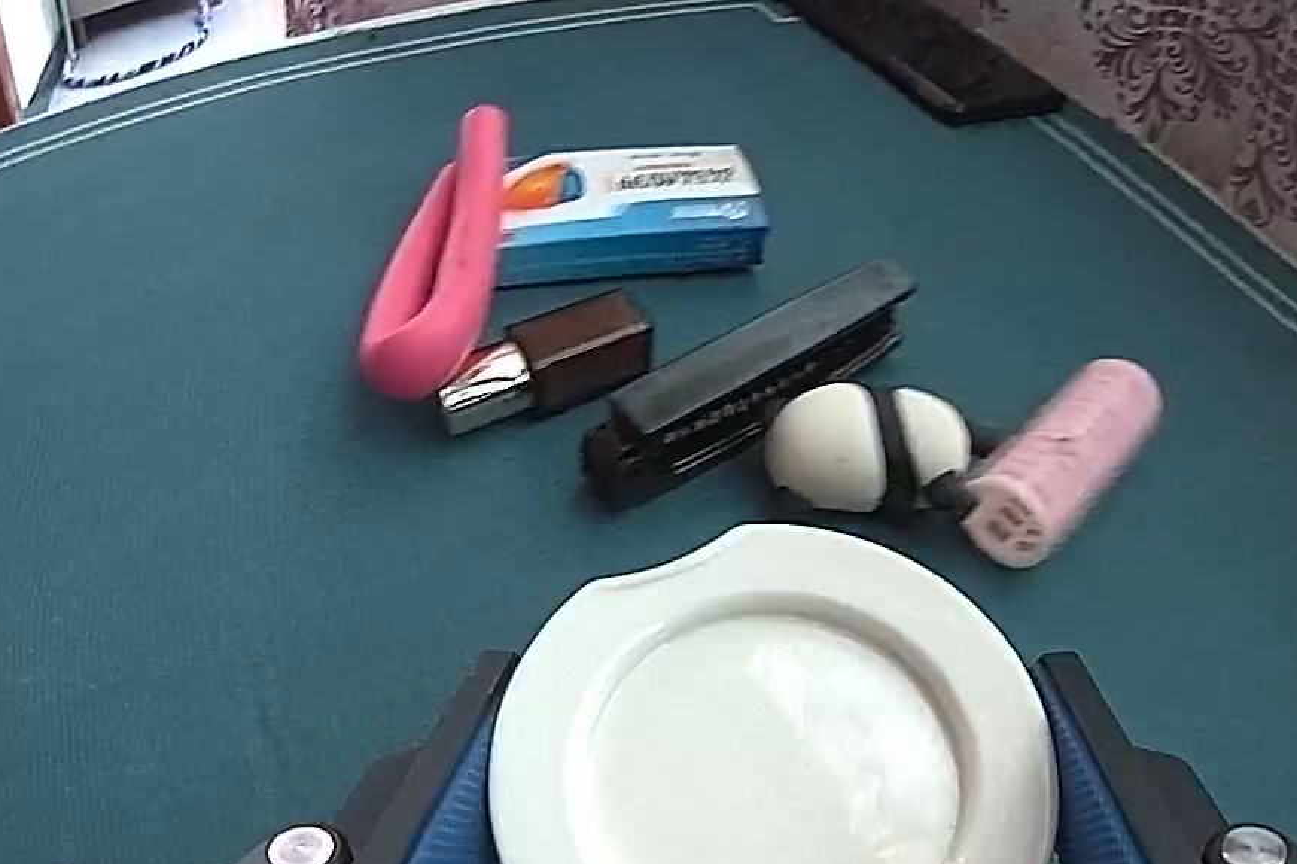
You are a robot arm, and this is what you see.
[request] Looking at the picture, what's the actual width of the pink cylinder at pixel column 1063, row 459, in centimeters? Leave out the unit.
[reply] 2.6
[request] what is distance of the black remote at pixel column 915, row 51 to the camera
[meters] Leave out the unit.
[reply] 0.424
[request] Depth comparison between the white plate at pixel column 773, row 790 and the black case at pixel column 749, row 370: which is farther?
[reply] black case
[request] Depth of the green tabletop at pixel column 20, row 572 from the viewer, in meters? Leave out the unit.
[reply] 0.173
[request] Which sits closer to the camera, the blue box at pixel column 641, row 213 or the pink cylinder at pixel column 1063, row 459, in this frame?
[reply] pink cylinder
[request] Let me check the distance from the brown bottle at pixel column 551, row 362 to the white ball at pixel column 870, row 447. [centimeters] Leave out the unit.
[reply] 8.2
